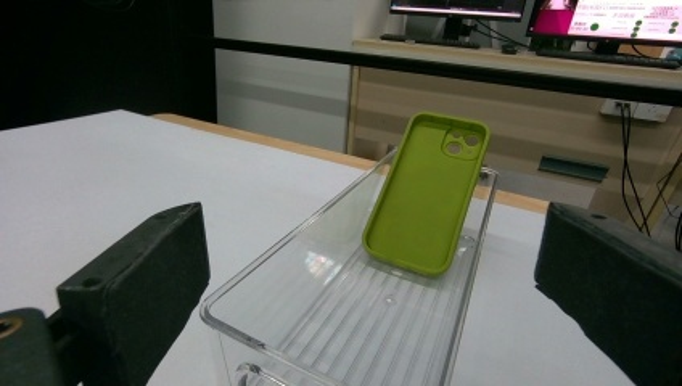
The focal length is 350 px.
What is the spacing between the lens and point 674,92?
0.837m

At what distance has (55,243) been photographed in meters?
0.287

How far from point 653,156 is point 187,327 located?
4.906 feet

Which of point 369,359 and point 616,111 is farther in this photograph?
point 616,111

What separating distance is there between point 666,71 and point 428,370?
133.6 centimetres

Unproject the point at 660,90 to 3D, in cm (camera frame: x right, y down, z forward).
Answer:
(78.0, -24.7, 84.6)

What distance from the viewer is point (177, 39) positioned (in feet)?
4.736

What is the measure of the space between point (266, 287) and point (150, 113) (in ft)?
5.213

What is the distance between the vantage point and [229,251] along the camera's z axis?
296 mm

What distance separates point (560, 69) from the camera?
1.179m

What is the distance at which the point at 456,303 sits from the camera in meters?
0.257

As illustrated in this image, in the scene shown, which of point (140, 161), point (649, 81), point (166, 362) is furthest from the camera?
point (649, 81)

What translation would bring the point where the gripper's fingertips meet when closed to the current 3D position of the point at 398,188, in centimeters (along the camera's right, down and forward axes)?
(4.4, -1.0, 20.4)

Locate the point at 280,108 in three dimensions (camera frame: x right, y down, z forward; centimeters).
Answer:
(-29.2, -41.2, 171.8)

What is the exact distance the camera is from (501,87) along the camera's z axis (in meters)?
1.289

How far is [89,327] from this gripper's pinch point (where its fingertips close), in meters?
0.076

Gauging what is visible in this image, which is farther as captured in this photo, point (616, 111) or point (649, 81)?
point (616, 111)

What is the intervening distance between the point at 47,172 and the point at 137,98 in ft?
3.947

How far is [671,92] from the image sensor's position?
83.9cm

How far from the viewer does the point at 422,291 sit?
10.44 inches

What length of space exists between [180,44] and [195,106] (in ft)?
0.893

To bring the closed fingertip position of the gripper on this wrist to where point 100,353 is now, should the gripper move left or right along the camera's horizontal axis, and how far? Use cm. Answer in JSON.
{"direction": "left", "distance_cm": 4.9}

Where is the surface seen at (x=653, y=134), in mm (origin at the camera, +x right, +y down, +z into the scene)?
(1028, -190, 1136)

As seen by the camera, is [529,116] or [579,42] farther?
[579,42]

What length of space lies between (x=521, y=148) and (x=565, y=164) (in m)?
0.160

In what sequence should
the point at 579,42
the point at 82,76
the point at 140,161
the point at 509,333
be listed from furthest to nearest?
the point at 579,42, the point at 82,76, the point at 140,161, the point at 509,333

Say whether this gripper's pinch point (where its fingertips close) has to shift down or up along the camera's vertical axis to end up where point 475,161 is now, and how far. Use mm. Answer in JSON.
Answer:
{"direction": "up", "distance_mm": 34}
